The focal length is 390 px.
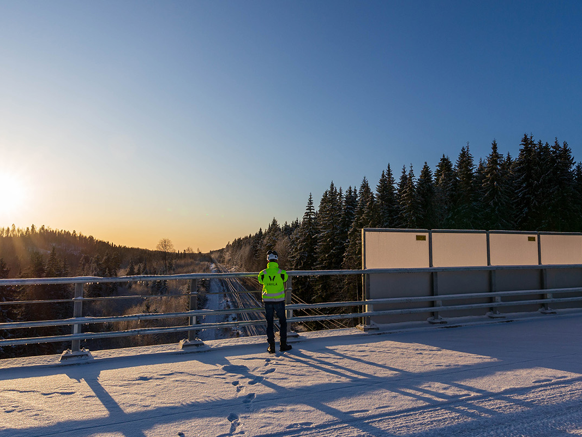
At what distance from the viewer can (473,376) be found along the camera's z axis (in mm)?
5340

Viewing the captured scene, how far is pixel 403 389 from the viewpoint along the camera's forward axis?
4.81 metres

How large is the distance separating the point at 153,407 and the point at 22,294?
5083 centimetres

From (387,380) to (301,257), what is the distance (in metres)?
52.9

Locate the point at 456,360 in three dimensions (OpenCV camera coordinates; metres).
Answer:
(2.60, 2.23, 6.14)

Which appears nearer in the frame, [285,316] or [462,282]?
[285,316]

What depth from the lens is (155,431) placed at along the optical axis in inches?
143

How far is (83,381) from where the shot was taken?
503 cm

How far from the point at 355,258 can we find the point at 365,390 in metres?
34.7

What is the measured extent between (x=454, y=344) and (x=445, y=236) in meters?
3.08

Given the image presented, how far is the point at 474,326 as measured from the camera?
8.97 meters

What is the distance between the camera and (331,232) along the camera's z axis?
50.6m

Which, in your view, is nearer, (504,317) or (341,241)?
(504,317)

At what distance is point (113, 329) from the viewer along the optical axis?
4941cm

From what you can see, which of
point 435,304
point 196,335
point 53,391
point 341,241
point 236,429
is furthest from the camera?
point 341,241

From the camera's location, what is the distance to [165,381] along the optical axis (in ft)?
16.5

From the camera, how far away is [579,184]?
153ft

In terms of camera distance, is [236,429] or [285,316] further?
[285,316]

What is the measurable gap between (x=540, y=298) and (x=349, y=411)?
9.00 meters

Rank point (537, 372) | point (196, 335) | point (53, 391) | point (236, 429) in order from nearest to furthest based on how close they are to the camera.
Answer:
point (236, 429)
point (53, 391)
point (537, 372)
point (196, 335)

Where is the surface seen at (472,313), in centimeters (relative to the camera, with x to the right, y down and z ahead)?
(447, 236, 965)

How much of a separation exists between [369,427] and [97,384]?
11.2ft

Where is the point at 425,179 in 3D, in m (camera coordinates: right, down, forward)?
(15.93, -4.51, 46.14)
